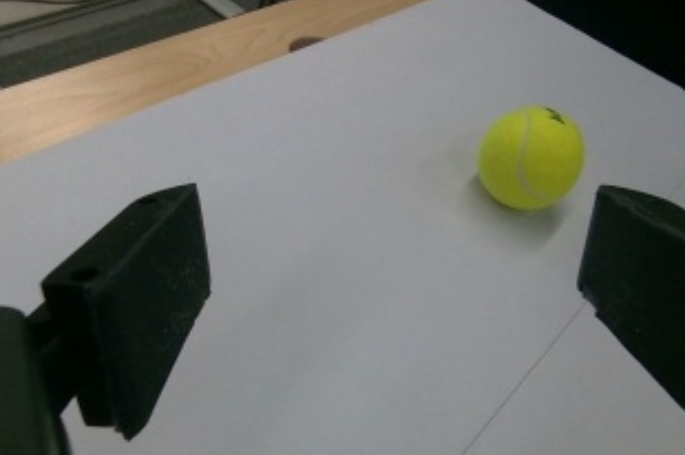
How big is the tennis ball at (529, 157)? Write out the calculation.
True size ≈ 6.3 cm
Edges: (478, 157), (584, 157)
Size in pixels = 584 - 478 = 106 px
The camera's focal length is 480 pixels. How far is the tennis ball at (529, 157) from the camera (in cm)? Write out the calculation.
Depth = focal length · true size / size in pixels = 480 · 6.3 / 106 = 28.5 cm
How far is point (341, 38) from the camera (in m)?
0.433
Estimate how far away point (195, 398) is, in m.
0.224
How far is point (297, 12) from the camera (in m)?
0.490
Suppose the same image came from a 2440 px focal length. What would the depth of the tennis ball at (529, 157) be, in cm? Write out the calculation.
Depth = focal length · true size / size in pixels = 2440 · 6.3 / 106 = 145.0 cm
